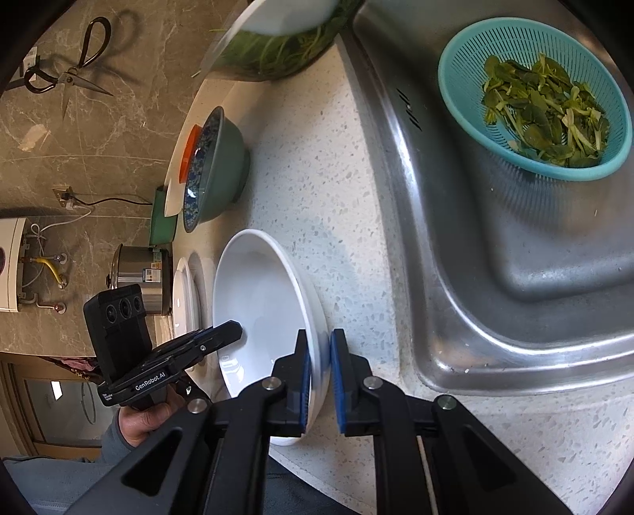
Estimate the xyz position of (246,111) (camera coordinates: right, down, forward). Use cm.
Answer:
(-9.5, -21.4, 26.0)

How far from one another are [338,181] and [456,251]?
9.0 cm

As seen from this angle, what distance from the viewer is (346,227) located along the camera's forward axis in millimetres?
132

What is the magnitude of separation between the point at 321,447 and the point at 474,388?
0.117 m

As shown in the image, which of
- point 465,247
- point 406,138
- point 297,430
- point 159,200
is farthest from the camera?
point 159,200

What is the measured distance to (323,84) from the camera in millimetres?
146

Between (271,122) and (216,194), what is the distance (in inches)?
3.48

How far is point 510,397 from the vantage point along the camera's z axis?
73 mm

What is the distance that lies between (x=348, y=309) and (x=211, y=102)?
1.626ft

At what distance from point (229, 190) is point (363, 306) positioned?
0.173 metres

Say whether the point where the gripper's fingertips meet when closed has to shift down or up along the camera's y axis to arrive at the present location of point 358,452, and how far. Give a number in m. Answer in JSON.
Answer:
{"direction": "down", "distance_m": 0.076}

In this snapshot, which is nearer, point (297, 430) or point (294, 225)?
point (297, 430)

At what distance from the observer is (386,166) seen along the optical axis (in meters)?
0.125

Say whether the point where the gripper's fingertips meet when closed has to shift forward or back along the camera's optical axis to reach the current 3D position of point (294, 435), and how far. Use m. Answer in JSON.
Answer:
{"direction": "back", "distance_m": 0.066}

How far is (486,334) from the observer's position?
0.102 m

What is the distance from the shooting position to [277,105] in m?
0.194

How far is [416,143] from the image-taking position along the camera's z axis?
5.64 inches

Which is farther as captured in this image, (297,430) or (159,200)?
(159,200)

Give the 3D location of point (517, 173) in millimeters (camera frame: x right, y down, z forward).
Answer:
(232, -117, 196)

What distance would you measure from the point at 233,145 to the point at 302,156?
0.083m

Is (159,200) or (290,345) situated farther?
(159,200)

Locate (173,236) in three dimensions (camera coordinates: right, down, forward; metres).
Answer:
(-0.451, -0.115, 0.657)

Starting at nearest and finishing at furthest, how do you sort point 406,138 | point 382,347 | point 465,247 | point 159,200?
point 382,347
point 406,138
point 465,247
point 159,200

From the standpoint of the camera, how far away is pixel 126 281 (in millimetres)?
548

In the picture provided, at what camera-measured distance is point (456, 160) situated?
0.201m

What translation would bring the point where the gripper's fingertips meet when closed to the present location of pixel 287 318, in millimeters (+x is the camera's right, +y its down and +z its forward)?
(-22, -6, 31)

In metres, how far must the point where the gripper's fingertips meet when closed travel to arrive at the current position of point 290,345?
0.041
